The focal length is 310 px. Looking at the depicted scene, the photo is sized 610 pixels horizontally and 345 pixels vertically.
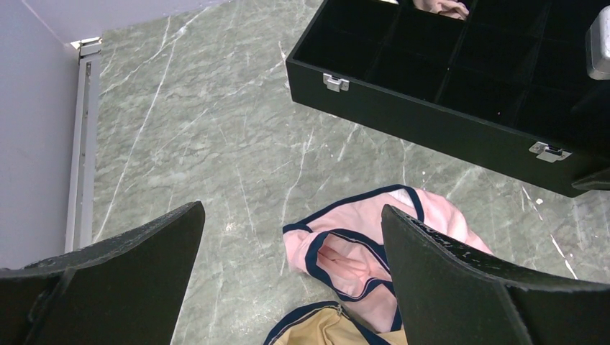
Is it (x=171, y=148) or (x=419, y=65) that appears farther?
(x=171, y=148)

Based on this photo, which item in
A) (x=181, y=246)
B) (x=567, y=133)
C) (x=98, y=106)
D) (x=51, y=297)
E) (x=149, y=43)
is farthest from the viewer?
(x=149, y=43)

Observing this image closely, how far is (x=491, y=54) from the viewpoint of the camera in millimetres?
388

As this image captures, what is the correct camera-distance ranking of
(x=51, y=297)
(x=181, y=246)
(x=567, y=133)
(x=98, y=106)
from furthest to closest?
1. (x=98, y=106)
2. (x=567, y=133)
3. (x=181, y=246)
4. (x=51, y=297)

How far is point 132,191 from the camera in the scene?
0.389 metres

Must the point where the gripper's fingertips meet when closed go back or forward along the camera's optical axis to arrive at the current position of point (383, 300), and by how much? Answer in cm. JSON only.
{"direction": "forward", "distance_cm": 14.2}

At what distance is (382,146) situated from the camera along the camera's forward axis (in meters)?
0.388

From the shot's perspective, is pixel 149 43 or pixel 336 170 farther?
pixel 149 43

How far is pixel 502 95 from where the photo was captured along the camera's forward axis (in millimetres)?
354

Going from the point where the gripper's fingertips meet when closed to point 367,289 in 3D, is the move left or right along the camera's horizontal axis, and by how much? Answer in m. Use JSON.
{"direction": "right", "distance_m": 0.065}

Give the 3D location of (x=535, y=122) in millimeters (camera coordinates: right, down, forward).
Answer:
(265, -59, 351)

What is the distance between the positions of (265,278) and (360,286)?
10.4 centimetres

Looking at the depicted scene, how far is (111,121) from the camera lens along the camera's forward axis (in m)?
0.436

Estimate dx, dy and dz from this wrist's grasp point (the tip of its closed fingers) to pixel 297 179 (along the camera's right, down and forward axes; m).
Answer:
(-0.002, -0.012, 0.229)

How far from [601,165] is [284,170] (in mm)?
316

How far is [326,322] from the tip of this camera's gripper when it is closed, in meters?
0.205

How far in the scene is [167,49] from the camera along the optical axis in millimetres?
485

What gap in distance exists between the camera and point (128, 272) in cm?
8.6

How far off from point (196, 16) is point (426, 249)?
21.56 inches

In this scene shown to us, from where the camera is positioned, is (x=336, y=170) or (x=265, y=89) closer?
(x=336, y=170)

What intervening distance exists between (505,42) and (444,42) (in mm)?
71

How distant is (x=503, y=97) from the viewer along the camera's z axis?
353 mm

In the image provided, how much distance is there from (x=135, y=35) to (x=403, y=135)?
0.454 meters

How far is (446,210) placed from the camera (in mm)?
323

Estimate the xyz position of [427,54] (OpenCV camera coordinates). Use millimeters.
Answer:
(159, -154, 397)

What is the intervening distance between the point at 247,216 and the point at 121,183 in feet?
0.572

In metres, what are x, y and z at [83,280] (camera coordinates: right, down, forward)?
(-0.049, 0.024, 0.069)
